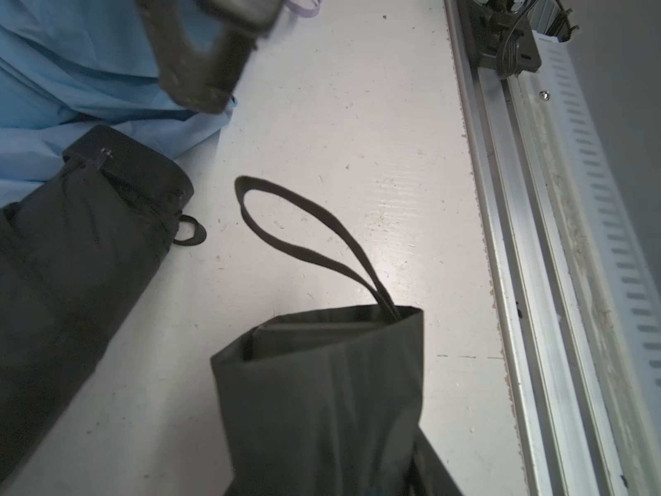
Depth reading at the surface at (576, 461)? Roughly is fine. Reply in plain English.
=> From the look of it, the surface at (576, 461) is 15 cm from the camera.
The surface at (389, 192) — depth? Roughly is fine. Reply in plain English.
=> Looking through the camera, the surface at (389, 192) is about 19 cm away.
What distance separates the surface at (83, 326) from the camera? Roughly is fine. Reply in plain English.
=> The surface at (83, 326) lies at roughly 11 cm from the camera.
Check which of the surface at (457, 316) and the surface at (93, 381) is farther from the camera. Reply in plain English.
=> Comparing the surface at (93, 381) and the surface at (457, 316), the more distant object is the surface at (457, 316).
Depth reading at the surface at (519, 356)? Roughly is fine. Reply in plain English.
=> The surface at (519, 356) appears at a camera distance of 17 cm.
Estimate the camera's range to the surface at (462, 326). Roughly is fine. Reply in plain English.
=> From the look of it, the surface at (462, 326) is 17 cm from the camera.
